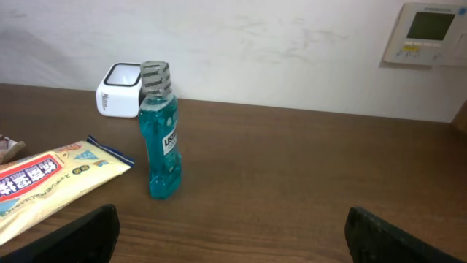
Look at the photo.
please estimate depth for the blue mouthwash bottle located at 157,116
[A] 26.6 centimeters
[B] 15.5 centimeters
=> A
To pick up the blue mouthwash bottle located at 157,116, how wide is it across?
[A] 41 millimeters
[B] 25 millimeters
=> A
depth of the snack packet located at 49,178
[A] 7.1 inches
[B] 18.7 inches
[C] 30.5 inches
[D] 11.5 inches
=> D
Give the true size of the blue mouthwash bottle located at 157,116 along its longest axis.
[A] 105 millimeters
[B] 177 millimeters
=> B
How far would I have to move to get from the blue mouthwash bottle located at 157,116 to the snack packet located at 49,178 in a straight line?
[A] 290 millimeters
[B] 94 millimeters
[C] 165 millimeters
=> C
